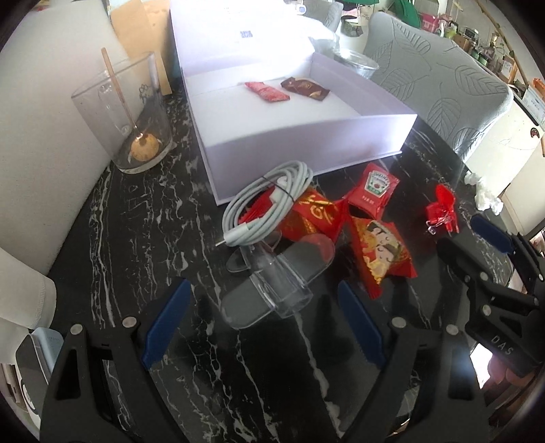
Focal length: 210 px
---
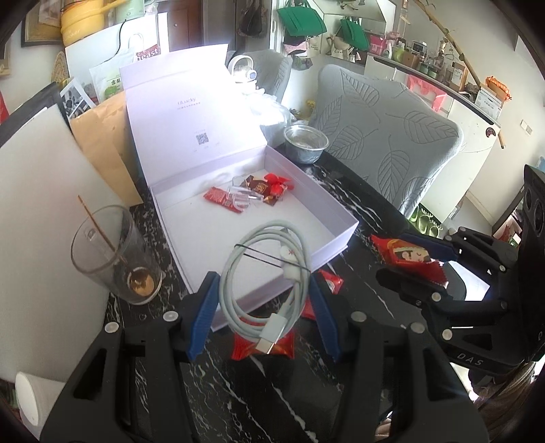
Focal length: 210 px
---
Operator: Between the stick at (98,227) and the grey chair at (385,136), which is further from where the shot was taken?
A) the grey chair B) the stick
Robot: A) the grey chair
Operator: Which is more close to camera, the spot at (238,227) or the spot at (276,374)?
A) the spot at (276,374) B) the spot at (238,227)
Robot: A) the spot at (276,374)
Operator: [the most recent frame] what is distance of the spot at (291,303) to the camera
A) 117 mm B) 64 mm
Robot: A) 117 mm
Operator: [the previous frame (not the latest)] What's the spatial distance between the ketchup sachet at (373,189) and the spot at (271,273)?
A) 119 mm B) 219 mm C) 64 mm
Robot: A) 119 mm
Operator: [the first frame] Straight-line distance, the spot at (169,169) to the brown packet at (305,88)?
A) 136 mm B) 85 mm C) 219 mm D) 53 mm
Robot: C) 219 mm
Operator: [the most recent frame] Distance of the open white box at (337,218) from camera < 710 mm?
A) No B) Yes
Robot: B) Yes
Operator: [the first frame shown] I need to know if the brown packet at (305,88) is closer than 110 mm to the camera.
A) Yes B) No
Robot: B) No
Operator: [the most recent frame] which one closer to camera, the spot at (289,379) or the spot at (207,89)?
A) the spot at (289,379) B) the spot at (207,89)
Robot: A) the spot at (289,379)
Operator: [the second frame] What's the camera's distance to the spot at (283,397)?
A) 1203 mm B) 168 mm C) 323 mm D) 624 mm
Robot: B) 168 mm
